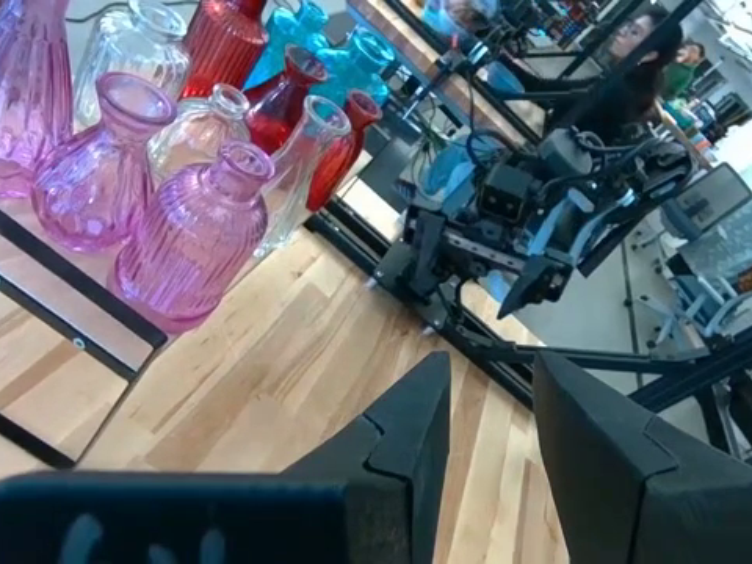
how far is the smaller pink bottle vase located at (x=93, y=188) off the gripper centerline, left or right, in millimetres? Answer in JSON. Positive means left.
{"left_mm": 210}
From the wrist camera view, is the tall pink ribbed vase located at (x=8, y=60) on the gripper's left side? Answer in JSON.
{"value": true}
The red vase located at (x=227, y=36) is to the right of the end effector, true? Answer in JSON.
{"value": false}
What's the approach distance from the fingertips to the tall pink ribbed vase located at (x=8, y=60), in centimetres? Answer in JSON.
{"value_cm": 18.3}
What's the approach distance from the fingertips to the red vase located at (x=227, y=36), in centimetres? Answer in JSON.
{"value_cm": 36.6}
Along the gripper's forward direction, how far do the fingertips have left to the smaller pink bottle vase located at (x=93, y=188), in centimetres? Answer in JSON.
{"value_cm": 18.3}
